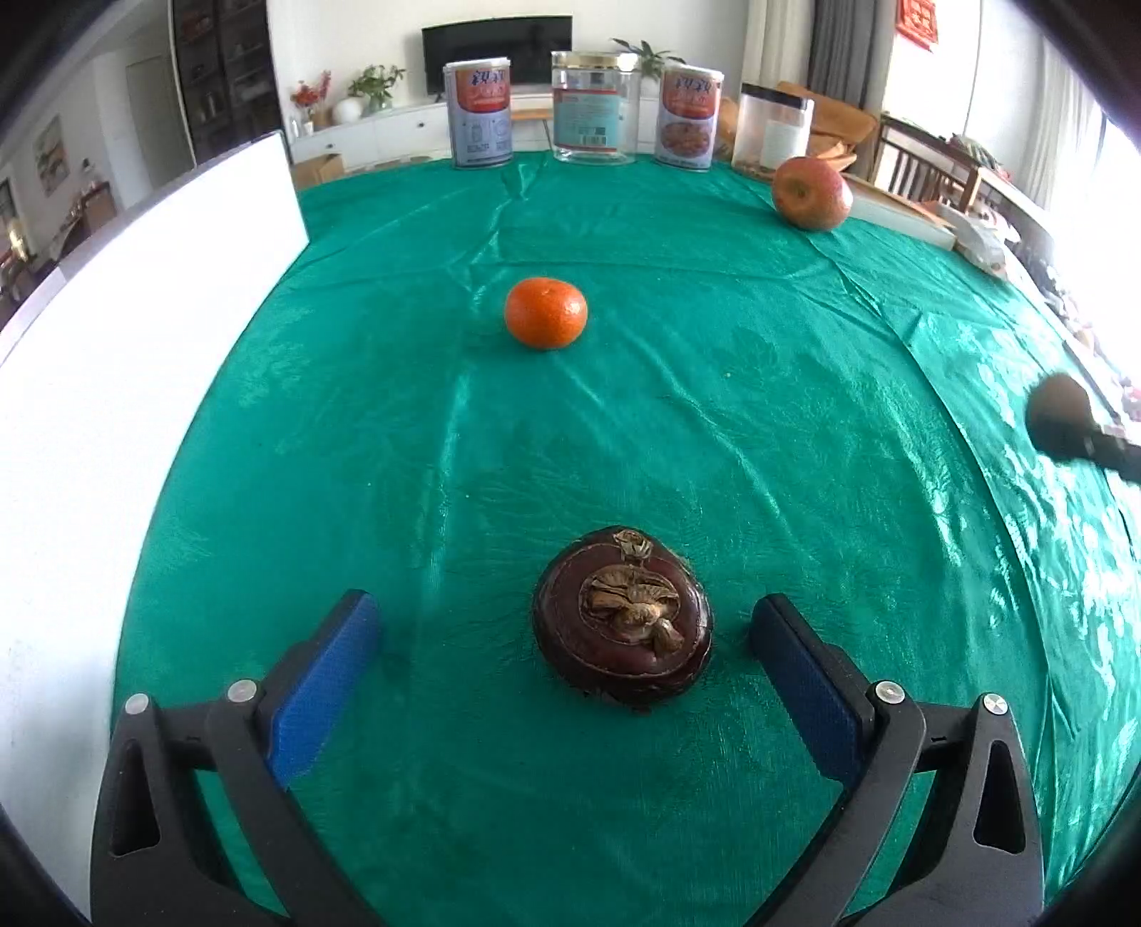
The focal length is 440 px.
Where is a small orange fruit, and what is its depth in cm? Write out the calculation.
Pixel: (544, 314)
Opposite edges: (504, 313), (587, 313)
Apparent size = 587 − 504 = 83 px
Real size ≈ 3.3 cm
Distance = focal length × real size / apparent size = 440 × 3.3 / 83 = 17.5 cm
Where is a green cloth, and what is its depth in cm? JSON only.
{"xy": [786, 403], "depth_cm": 16.2}
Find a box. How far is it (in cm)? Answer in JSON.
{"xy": [322, 168], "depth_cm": 176.9}
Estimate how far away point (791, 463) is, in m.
0.144
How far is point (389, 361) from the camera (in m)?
0.175
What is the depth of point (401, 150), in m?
2.000
